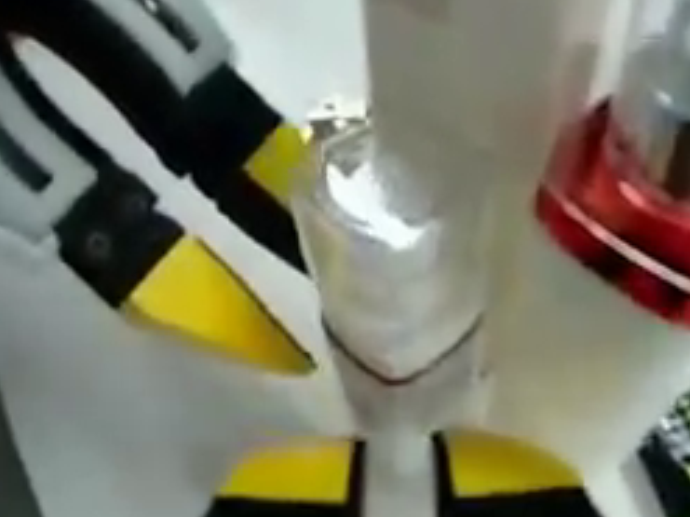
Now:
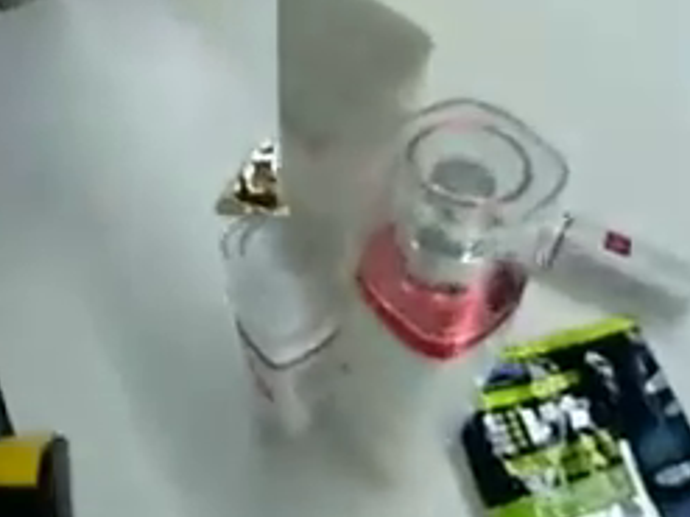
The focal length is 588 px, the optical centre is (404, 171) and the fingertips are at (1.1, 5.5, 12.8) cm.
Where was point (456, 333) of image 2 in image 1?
out of view
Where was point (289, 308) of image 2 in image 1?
[417, 281]
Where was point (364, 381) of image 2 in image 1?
[525, 383]
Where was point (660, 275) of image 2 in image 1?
out of view
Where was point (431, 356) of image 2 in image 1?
[672, 313]
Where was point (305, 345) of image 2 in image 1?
[440, 341]
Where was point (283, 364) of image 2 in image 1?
[401, 377]
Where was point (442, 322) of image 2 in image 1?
out of view
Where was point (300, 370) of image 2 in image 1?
[424, 384]
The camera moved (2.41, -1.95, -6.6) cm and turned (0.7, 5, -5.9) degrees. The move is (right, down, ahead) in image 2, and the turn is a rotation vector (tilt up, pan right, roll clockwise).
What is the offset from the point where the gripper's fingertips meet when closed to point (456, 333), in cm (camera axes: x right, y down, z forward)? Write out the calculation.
In image 1: out of view, so can't triangulate
Depth ≈ 13.9 cm
Right of the camera ≈ 1.3 cm
Down from the camera ≈ 4.0 cm
From the fingertips = (right, down, depth) − fingertips = (1.3, 4.0, 13.9) − (1.1, 5.5, 12.8) = (0.2, -1.5, 1.1) cm
Between the fingers? maybe
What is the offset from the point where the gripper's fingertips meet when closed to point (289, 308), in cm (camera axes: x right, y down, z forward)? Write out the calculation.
In image 1: (417, 281)
Lens distortion: small
With the camera's turn undone = (417, 281) rotated by (-0.7, -5, 5.9) degrees = (354, 287)
Disparity in x = 354 − 289 = 65 px
Pixels from centre = 354 − 404 = -50 px
Depth = (focal length × move right − pixels from centre × move ahead) ÷ disparity = (588 × 2.41 − (-50) × (-6.6)) ÷ 65 = (1417.08 − 330) ÷ 65 = 1087.08 ÷ 65 = 16.7 cm
Right of the camera ≈ -3.4 cm
Down from the camera ≈ 4.1 cm
From the fingertips = (right, down, depth) − fingertips = (-3.4, 4.1, 16.7) − (1.1, 5.5, 12.8) = (-4.5, -1.4, 3.9) cm
Between the fingers? no
